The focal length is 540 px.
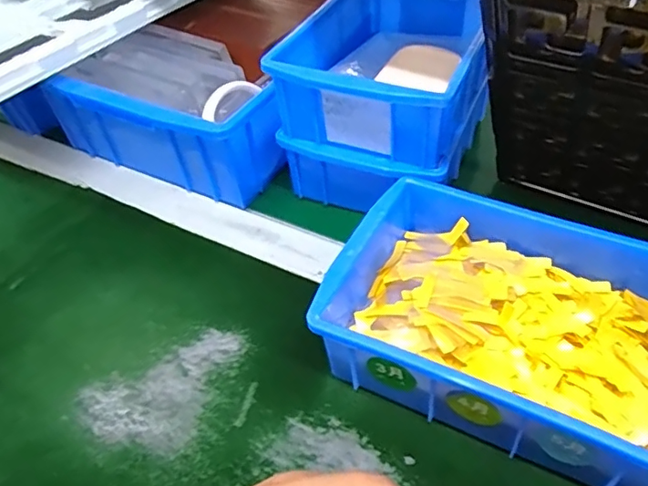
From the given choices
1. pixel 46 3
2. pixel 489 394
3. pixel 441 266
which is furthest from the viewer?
pixel 46 3

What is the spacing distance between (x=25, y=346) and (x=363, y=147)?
0.26 meters

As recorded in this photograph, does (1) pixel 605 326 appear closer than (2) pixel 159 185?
Yes

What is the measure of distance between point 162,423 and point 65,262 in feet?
0.53

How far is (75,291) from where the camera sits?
1.288 feet

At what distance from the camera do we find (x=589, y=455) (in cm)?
24.5

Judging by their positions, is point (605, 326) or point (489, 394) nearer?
point (489, 394)

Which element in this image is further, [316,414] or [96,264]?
[96,264]

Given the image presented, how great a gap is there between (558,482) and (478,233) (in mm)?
153

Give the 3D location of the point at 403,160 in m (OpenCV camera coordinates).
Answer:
(0.055, -0.057, 0.367)

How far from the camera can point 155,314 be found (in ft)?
1.23

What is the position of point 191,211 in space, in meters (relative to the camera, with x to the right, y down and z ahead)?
(-0.105, -0.025, 0.443)

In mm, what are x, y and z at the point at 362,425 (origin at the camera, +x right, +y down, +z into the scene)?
(22, 104, 305)

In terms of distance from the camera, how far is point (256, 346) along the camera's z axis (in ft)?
1.15

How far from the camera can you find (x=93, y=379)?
34.3 cm

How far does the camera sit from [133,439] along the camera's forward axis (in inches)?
12.28

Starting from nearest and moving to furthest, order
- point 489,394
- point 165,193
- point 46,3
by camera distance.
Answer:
point 489,394 < point 165,193 < point 46,3

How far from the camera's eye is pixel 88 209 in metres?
0.45

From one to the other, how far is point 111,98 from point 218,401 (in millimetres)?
236

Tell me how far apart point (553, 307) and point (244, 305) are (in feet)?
0.66

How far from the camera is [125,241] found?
1.395 feet

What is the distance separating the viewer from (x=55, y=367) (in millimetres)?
350

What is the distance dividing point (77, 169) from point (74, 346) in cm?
20.2
